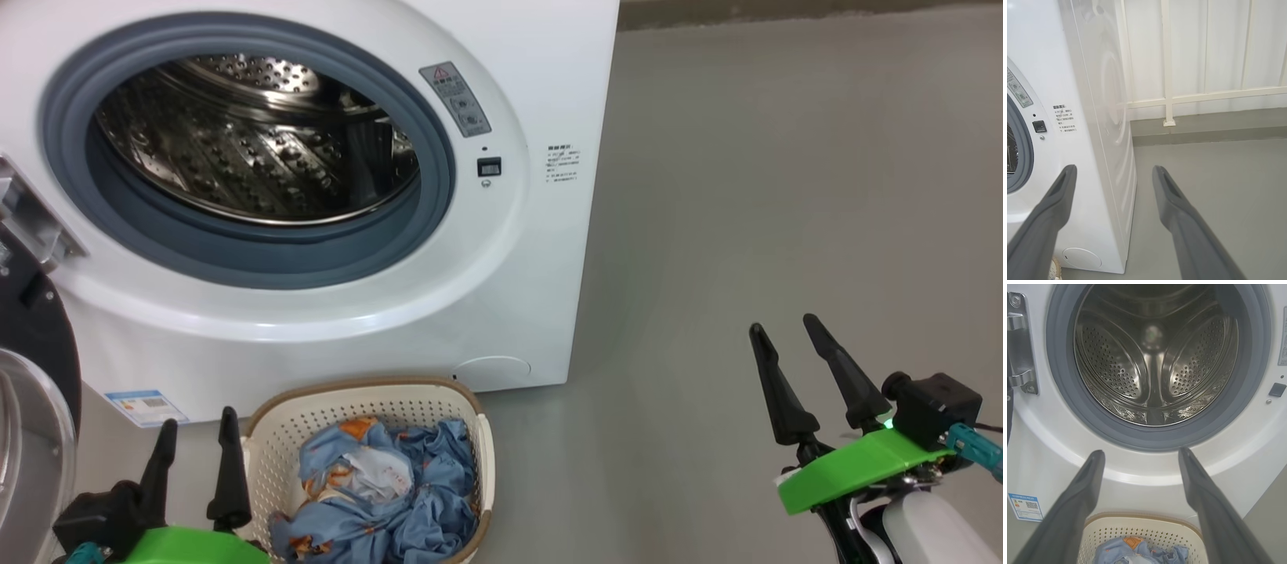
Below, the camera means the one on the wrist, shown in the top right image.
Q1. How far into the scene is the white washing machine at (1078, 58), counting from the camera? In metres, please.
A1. 0.259 m.

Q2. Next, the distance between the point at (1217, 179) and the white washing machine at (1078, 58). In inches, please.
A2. 29.3 in.

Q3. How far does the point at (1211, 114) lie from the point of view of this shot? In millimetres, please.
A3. 1260 mm.

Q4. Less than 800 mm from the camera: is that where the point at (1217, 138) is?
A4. No.

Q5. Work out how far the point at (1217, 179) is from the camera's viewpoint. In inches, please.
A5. 33.1 in.

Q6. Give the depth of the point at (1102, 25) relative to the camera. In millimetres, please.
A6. 383 mm.

